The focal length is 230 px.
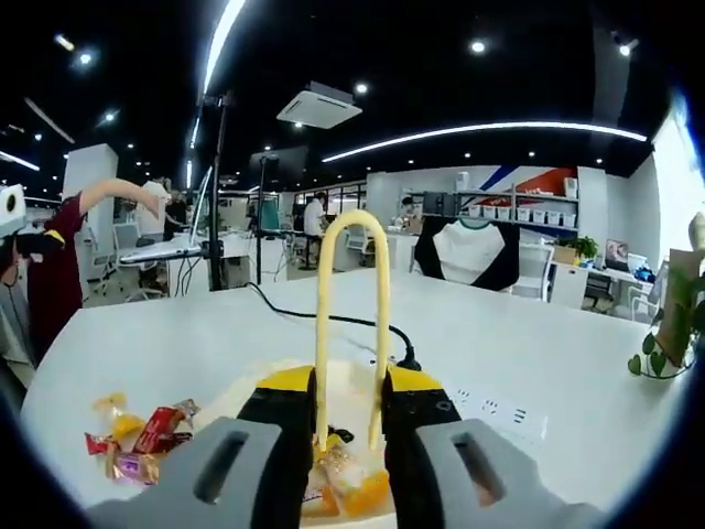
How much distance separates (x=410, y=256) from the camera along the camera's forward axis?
3562 mm

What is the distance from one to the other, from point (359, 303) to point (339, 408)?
0.365 meters

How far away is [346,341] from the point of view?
378 millimetres

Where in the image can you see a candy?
[350, 476]

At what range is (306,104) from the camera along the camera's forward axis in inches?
96.26

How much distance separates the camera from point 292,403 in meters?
0.070

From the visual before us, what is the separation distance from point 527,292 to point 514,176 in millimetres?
3689

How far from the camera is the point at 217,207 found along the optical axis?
718 millimetres

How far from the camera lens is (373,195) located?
239.00 inches

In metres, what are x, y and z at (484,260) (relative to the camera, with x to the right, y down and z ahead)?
(0.521, -0.009, 0.794)

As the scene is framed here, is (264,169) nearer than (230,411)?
No

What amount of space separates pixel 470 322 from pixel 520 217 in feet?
14.289

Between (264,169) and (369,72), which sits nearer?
(264,169)

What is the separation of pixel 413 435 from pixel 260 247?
186.3cm

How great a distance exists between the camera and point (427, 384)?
83 mm

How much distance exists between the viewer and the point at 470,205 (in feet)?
14.594

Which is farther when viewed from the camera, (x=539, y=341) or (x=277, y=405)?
(x=539, y=341)

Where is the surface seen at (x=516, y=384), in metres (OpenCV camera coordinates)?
(0.232, 0.169, 0.228)
